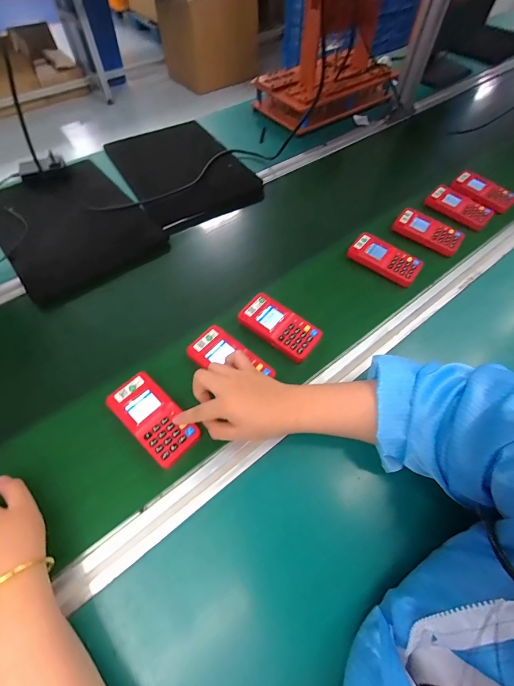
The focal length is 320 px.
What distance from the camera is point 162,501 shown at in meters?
0.38

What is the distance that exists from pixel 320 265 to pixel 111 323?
0.84m

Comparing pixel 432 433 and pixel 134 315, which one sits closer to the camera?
pixel 432 433

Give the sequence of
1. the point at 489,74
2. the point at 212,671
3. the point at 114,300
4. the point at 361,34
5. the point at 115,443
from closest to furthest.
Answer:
the point at 212,671 < the point at 115,443 < the point at 114,300 < the point at 361,34 < the point at 489,74

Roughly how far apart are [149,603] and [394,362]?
0.37m

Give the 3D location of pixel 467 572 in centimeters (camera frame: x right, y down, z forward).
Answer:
(17.0, 18.5, 26.2)

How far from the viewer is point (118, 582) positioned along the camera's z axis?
33.1 cm

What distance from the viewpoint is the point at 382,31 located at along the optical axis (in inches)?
74.16

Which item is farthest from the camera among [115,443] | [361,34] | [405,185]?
[405,185]

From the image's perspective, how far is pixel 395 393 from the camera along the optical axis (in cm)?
36.2

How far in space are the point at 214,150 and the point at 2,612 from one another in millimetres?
888

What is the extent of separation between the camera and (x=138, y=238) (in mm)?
628

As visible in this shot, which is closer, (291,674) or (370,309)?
(291,674)

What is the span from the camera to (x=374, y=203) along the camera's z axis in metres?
1.13

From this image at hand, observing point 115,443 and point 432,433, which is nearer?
point 432,433

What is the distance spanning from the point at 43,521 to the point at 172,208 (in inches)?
22.72

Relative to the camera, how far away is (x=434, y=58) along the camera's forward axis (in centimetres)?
110.4

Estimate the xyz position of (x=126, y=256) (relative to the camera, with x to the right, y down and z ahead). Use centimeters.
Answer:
(-24.2, -16.0, 59.9)

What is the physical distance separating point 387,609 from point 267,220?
1144 mm

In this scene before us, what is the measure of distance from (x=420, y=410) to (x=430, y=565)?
143mm

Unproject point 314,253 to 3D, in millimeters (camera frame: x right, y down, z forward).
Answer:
(224, -346, 1252)

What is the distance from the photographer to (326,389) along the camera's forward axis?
39.1 cm

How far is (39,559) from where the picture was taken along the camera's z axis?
0.31 metres
